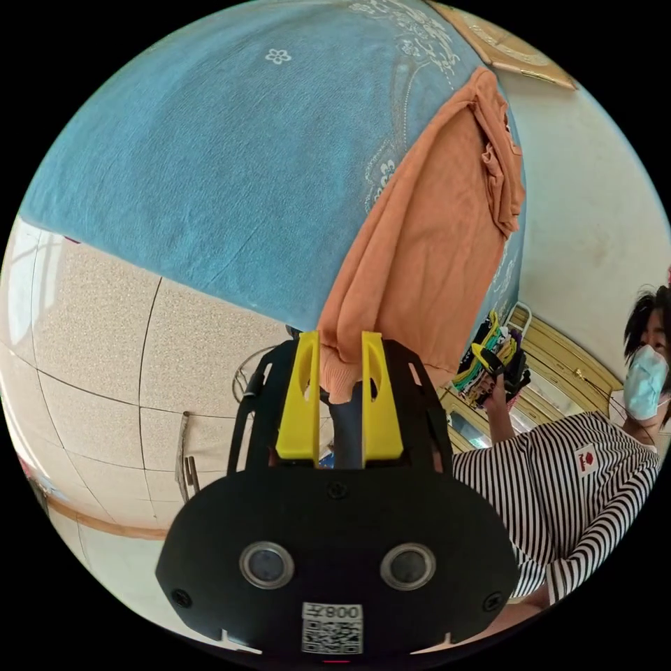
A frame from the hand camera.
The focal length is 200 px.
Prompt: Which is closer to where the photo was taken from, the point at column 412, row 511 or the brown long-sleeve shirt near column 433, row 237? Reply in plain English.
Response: Comparing the point at column 412, row 511 with the brown long-sleeve shirt near column 433, row 237, the nearer to the camera is the point at column 412, row 511.

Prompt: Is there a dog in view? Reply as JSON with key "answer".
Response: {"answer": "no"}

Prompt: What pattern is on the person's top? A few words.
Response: Black and white stripes

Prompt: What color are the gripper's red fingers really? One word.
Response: Yellow

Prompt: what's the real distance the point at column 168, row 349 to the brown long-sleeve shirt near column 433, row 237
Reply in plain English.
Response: The distance of the point at column 168, row 349 from the brown long-sleeve shirt near column 433, row 237 is about 1030 millimetres.

